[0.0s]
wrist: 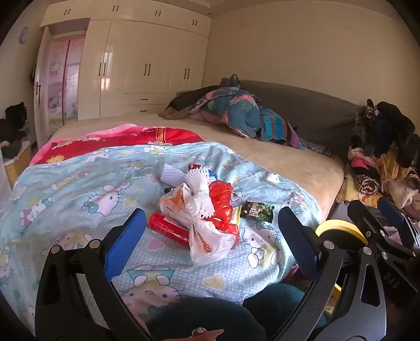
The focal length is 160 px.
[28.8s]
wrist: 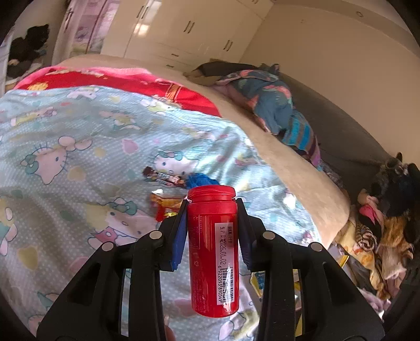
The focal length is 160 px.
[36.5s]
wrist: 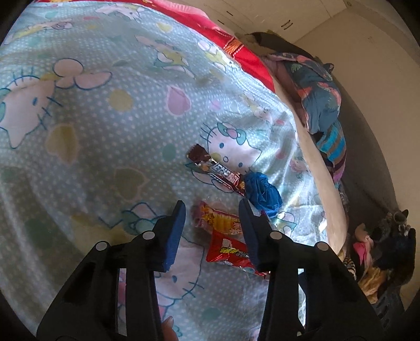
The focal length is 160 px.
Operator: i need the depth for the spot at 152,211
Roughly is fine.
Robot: 4 in
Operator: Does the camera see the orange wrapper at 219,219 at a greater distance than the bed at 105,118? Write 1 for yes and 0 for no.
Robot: 1
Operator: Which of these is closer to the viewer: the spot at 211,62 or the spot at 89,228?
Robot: the spot at 89,228
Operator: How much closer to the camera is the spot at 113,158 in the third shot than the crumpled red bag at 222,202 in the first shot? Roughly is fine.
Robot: 8 in
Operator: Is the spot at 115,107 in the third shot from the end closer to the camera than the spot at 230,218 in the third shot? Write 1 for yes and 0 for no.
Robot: 0
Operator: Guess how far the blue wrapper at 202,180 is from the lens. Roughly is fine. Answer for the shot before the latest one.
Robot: 11 in
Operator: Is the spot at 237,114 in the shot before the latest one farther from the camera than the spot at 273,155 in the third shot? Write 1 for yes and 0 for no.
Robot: 1
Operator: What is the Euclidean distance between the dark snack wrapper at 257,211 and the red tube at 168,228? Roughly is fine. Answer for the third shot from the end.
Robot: 8 in
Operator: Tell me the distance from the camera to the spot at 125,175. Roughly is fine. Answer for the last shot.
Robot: 4 in
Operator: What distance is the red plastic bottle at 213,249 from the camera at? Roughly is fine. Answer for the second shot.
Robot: 3 in
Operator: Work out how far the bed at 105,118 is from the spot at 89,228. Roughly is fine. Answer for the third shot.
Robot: 3 in
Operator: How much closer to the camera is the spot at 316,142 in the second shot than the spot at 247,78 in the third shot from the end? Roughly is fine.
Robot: 48 in
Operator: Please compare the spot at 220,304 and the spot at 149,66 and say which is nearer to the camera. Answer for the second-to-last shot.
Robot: the spot at 220,304
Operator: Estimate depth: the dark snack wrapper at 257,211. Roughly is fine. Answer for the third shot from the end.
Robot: 14 in
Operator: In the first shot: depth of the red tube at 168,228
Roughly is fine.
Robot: 11 in
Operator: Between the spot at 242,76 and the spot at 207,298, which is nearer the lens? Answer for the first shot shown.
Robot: the spot at 207,298
